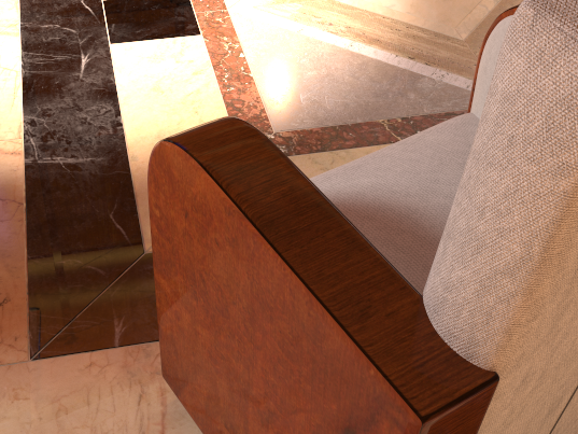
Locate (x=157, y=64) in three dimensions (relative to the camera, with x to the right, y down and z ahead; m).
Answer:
(-0.33, -0.39, 2.39)

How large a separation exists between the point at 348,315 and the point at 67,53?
5.38 feet

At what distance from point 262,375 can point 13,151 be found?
1.12 m

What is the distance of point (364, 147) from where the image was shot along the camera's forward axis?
2.16 meters

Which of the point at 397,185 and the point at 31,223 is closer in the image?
the point at 397,185

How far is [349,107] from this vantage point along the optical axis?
227 centimetres

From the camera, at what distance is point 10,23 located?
99.4 inches

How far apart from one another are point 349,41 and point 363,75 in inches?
6.5

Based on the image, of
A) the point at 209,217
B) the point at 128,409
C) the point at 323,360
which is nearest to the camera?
the point at 323,360

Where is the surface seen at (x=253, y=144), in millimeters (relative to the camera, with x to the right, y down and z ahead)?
(-44, -89, 1176)

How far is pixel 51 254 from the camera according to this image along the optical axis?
1869 mm

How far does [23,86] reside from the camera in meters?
2.30

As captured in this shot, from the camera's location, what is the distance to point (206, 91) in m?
2.31

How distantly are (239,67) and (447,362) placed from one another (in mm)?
1544

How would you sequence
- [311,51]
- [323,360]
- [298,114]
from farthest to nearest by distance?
[311,51] > [298,114] > [323,360]

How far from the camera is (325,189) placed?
1469 mm

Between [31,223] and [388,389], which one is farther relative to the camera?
[31,223]

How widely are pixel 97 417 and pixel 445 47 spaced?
1388 millimetres

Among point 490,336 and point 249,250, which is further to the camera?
point 249,250

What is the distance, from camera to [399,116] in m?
2.25

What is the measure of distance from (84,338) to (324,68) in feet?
3.32

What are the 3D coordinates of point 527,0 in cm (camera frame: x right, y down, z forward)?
(18, -17, 74)

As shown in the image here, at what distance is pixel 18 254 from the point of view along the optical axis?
1.87 metres
